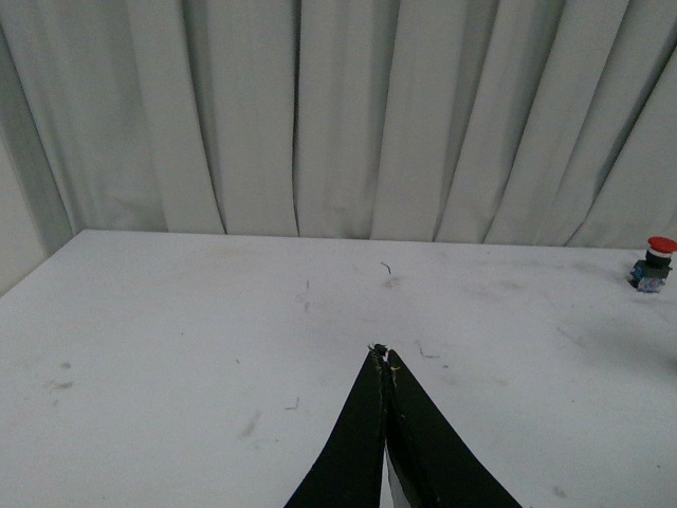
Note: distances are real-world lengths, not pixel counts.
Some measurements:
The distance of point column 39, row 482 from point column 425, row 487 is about 41.1 cm.
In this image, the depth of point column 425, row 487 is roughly 6.3 cm.
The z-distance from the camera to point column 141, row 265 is 63.2 cm.
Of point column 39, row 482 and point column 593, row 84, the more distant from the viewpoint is point column 593, row 84.
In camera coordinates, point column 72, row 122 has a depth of 59.0 cm.
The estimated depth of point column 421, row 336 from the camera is 51.8 cm.
